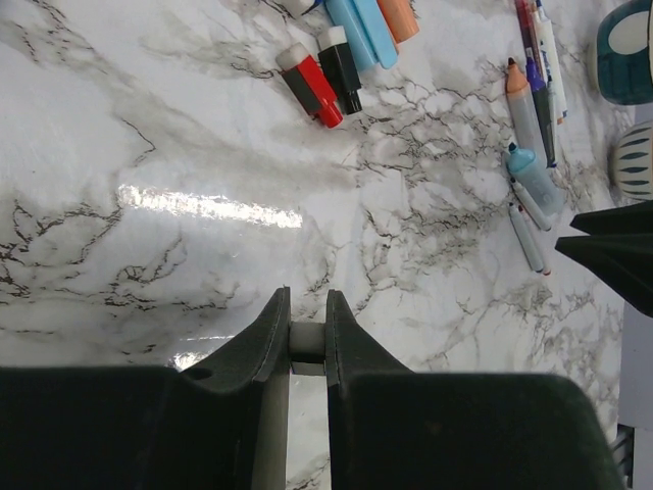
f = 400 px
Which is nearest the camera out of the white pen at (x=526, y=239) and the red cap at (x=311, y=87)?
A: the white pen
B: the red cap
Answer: B
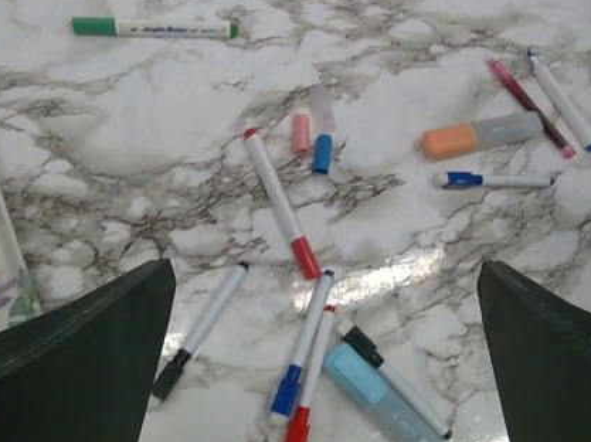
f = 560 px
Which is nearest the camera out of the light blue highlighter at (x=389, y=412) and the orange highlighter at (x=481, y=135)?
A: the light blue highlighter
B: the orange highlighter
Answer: A
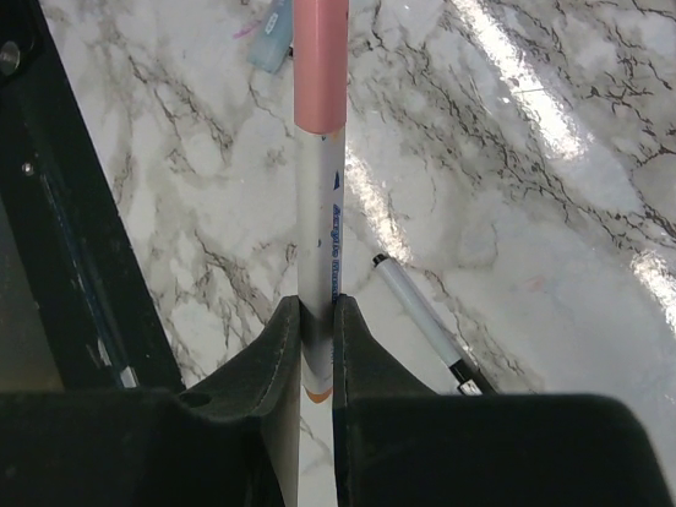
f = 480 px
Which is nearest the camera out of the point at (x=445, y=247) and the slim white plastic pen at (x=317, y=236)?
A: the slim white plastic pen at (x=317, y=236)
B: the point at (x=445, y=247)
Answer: A
